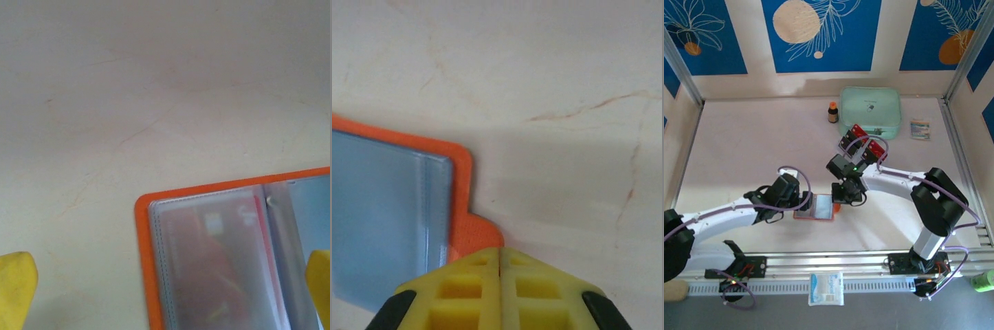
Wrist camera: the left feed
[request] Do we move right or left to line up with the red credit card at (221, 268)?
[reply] Pretty sure it's right.
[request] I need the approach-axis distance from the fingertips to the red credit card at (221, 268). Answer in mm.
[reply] 35mm along the approach axis.
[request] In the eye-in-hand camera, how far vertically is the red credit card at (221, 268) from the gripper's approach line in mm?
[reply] A correction of 38mm down.
